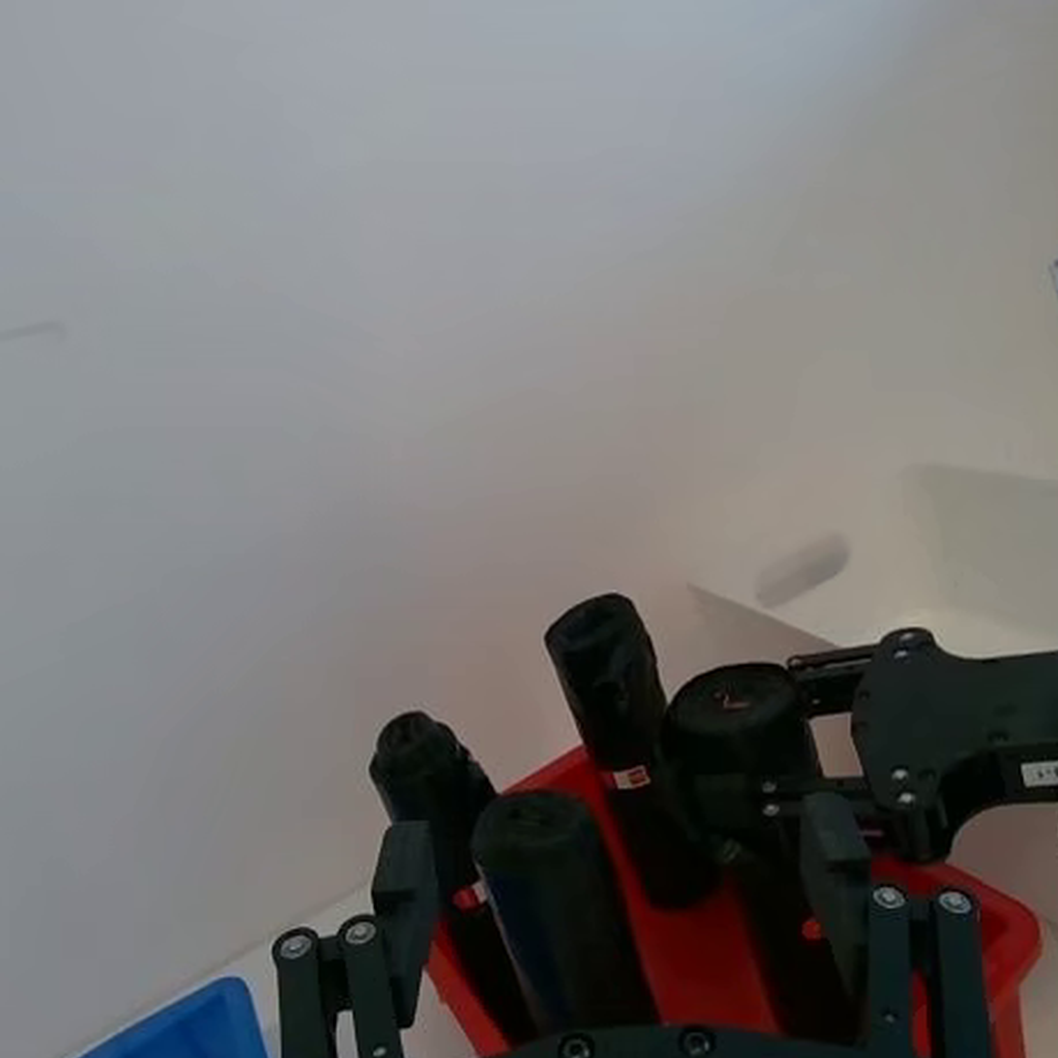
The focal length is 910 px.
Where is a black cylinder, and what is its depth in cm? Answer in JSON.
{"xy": [542, 858], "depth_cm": 27.5}
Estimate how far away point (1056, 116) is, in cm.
71.7
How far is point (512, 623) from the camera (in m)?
0.565
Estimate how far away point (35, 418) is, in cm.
42.3
